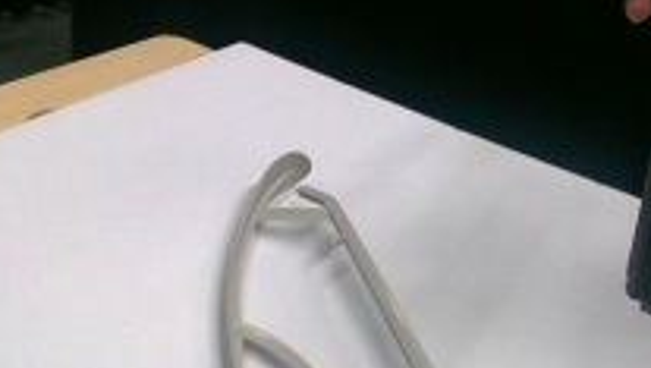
In camera coordinates, the spot at x=133, y=4 has a depth of 165.1 cm.
Of the spot at x=533, y=294 and the spot at x=328, y=92, the one sitting further away is the spot at x=328, y=92.
Between the spot at x=287, y=231 and the spot at x=567, y=102, the greater distance from the camera belongs to the spot at x=567, y=102.
In this image, the depth of the spot at x=281, y=281 is roughly 42.5 cm.
The distance separating the spot at x=281, y=281 and the spot at x=133, y=4 is roughly 140.4 cm.
